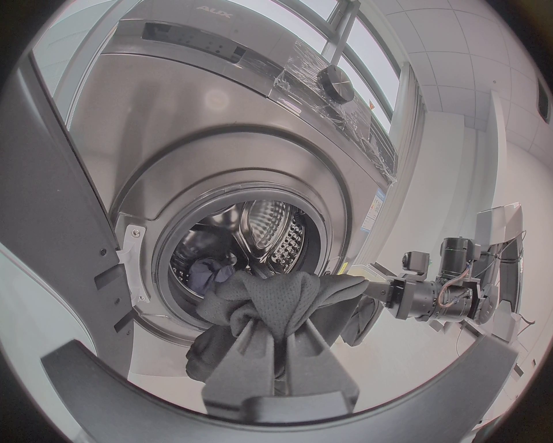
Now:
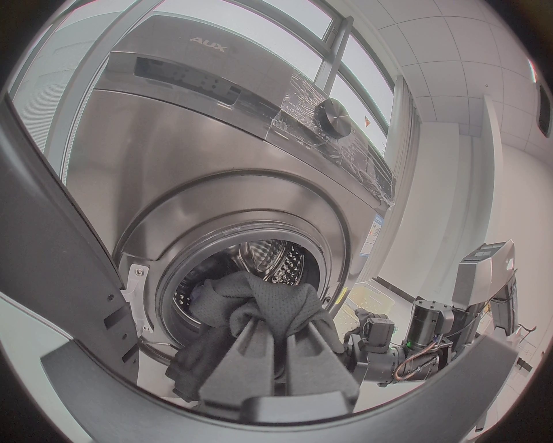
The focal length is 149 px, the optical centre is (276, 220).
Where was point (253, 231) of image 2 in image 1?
[254, 189]
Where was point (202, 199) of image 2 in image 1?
[202, 154]
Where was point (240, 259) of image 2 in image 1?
[240, 235]
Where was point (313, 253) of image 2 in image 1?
[314, 220]
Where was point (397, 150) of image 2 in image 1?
[400, 135]
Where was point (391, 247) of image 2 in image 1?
[391, 233]
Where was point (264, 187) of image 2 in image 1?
[266, 145]
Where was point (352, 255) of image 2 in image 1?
[353, 228]
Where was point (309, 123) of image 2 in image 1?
[312, 85]
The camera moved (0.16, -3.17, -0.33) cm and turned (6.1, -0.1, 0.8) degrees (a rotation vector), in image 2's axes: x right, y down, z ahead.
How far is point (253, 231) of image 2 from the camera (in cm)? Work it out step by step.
Same point in image 1: (254, 189)
Lens distortion: small
Without the rotation = (254, 189) rotated by (-6.1, 0.1, -0.8) degrees = (254, 206)
Shift in y = 206 - 231 = -25 px
Pixels from centre = 206 - 220 = -14 px
Depth = (focal length * move down - pixels from centre * move ahead) / shift = (149 * (-3.17) - (-14) * (-0.33)) / (-25) = (-472.33 - 4.62) / (-25) = -476.95 / (-25) = 19.1 cm
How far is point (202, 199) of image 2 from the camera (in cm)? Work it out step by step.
Same point in image 1: (202, 154)
Lens distortion: too large to triangulate
Depth ≈ 15.3 cm
